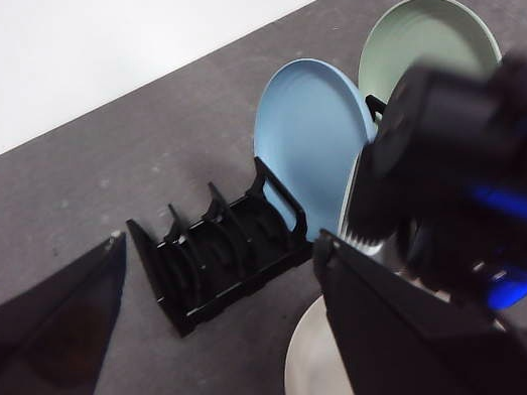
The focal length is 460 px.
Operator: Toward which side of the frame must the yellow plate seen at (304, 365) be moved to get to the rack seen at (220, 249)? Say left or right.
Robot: left
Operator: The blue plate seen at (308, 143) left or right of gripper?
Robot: right
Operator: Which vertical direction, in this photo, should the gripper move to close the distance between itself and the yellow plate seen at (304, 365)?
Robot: down
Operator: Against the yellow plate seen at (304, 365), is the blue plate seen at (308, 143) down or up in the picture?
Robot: up
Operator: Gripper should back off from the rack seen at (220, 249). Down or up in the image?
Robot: up
